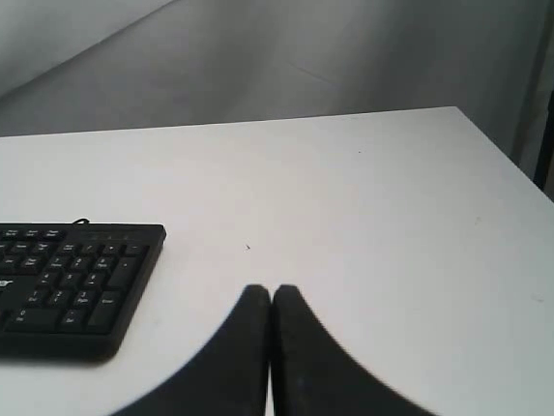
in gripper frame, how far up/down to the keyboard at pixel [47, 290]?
0.105 m down
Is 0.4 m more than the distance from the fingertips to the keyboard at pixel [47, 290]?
yep
